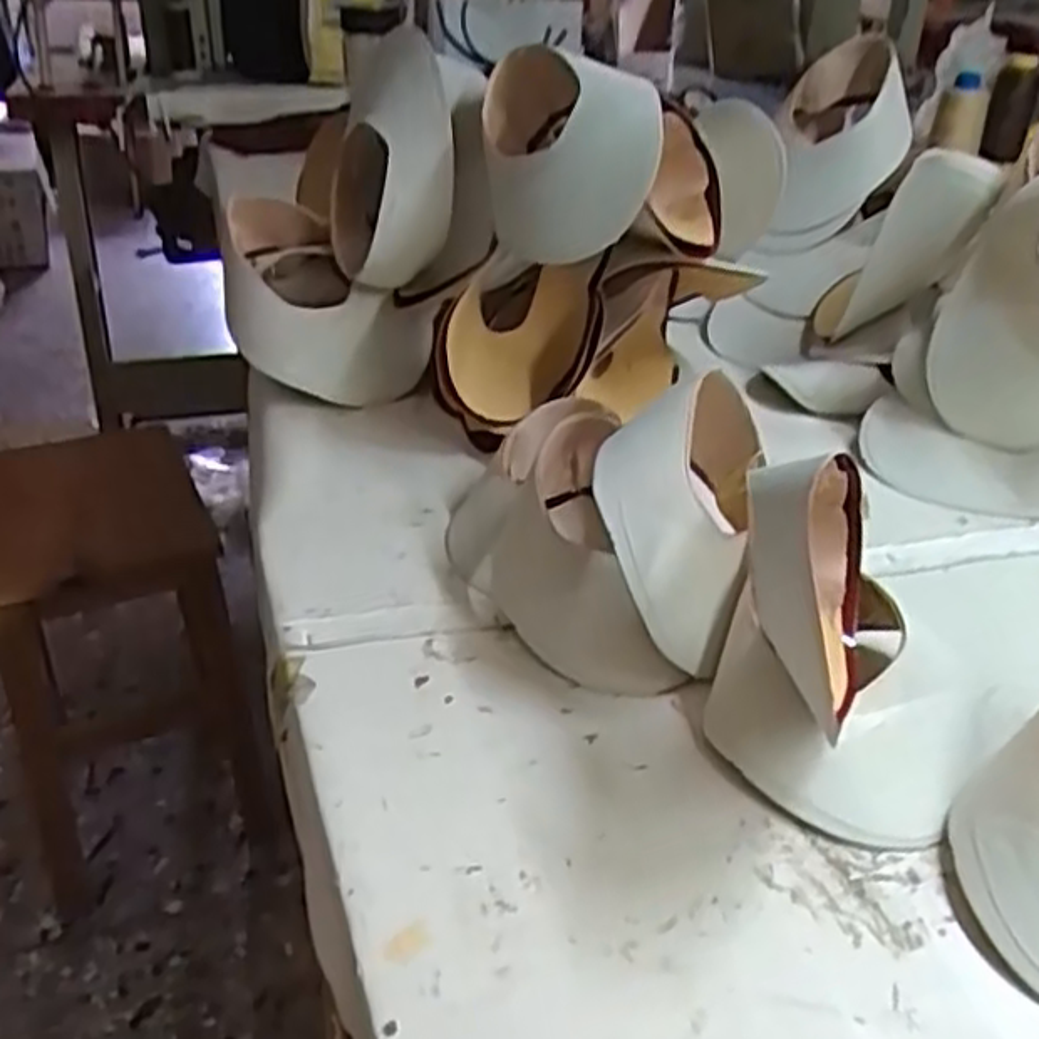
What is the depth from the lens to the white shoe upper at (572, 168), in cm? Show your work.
Opposite edges: (553, 47), (553, 264)
True size across the view: about 15.8 cm
Apparent size = 264 - 47 = 217 px
Focal length: about 1060 px
Distance from the camera = focal length * true size / apparent size = 1060 * 15.8 / 217 = 77.2 cm
